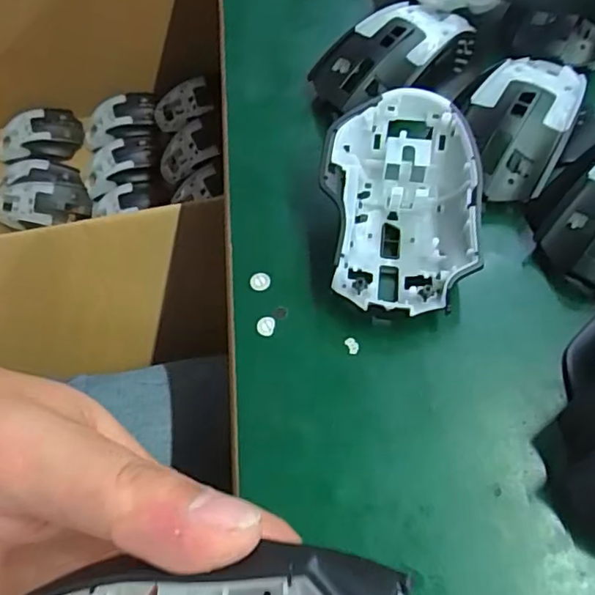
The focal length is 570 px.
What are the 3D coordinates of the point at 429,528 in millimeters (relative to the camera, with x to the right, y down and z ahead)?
(55, 96, 236)

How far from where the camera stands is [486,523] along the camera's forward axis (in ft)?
0.775

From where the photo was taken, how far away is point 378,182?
305 mm

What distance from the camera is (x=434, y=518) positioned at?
0.782 feet

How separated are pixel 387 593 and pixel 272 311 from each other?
170 mm

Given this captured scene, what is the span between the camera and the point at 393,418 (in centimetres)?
26.0

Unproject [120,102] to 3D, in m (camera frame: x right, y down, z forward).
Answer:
(-0.238, -0.263, 0.763)

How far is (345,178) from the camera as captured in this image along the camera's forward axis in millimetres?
279

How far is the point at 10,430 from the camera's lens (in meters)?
0.142

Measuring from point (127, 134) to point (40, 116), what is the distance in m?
0.126

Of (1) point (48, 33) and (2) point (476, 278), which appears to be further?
(1) point (48, 33)

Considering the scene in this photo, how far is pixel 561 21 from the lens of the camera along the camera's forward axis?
0.332 meters

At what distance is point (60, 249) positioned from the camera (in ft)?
1.549

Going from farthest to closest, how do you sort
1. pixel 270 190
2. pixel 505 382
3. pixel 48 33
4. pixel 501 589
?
pixel 48 33 > pixel 270 190 > pixel 505 382 > pixel 501 589

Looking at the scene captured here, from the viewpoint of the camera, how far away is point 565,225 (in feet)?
0.926

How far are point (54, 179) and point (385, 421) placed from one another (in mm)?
599

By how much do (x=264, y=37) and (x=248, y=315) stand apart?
0.700ft

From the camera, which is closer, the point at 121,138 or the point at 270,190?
the point at 270,190

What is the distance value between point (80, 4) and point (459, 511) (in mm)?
670

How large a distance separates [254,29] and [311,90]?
8.7cm

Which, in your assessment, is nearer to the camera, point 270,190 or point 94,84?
point 270,190

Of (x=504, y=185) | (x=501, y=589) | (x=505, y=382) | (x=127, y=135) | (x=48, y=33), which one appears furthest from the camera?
(x=127, y=135)

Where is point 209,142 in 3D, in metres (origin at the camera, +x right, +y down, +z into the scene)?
(-0.108, -0.190, 0.694)
